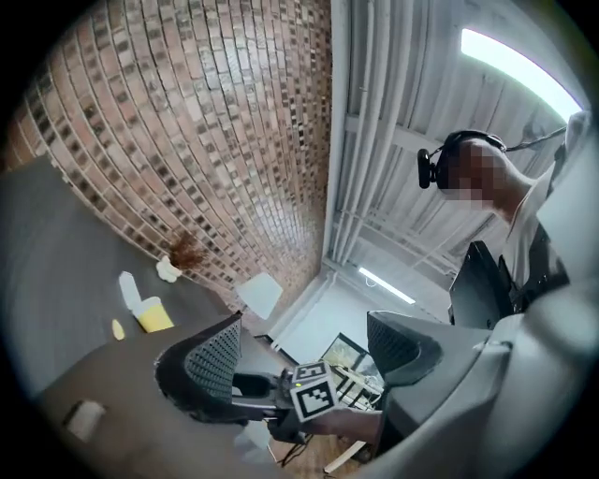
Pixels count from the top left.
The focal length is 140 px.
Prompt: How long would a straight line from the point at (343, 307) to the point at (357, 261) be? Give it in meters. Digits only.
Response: 1.24

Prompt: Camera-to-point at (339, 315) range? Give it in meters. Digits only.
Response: 3.28

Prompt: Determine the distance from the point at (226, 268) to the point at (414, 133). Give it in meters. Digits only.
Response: 2.12

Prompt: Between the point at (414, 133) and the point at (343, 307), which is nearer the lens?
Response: point at (414, 133)

